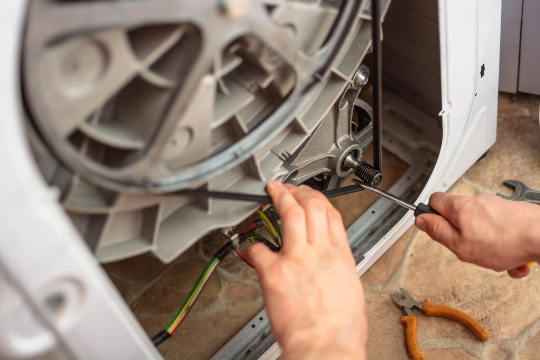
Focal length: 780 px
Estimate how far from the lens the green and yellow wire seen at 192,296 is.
Around 0.954 m
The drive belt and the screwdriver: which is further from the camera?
The screwdriver
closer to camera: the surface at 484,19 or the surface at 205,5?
The surface at 205,5
